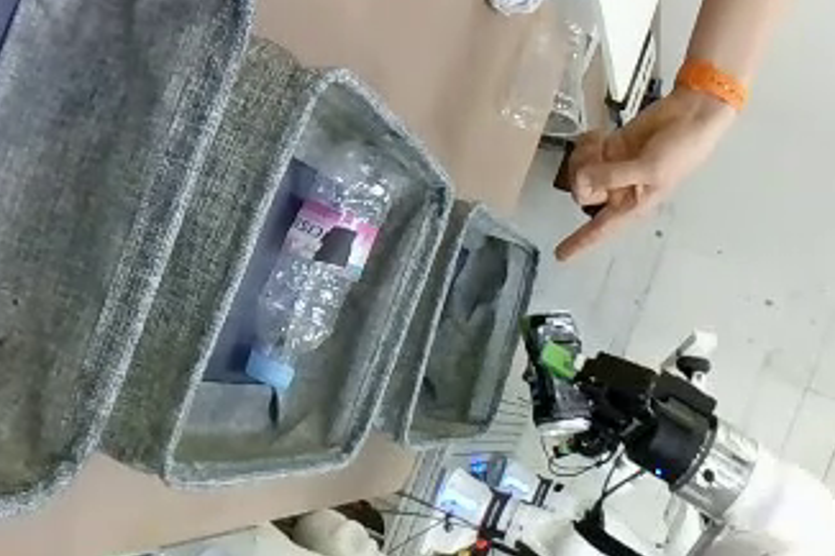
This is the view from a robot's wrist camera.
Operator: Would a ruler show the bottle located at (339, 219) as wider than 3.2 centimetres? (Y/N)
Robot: Y
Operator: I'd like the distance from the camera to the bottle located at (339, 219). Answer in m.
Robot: roughly 0.581 metres
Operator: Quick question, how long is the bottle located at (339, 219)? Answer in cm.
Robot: roughly 16.2 centimetres
